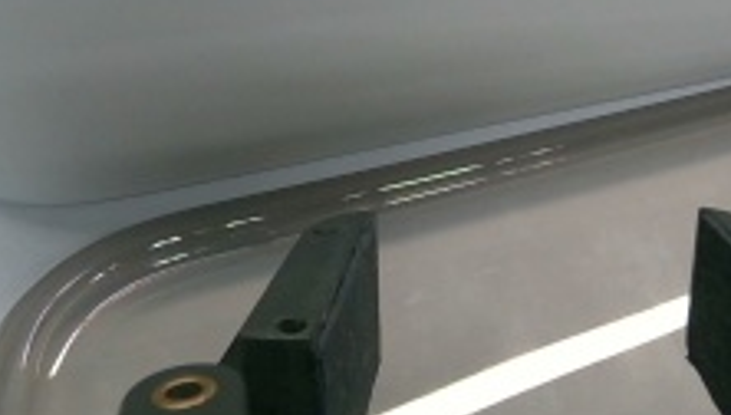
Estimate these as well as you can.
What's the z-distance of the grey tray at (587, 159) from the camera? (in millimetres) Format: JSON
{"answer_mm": 175}
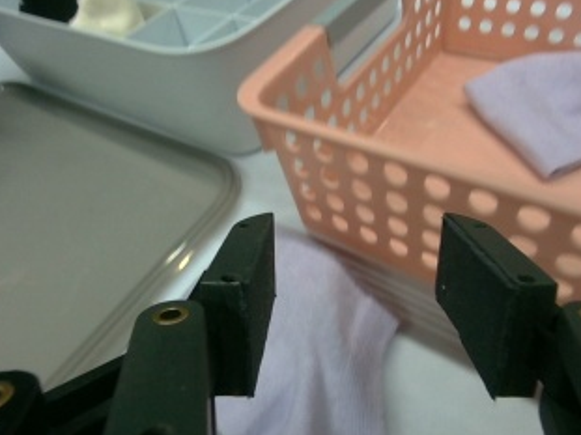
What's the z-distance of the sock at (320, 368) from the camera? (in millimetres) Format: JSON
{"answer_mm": 169}
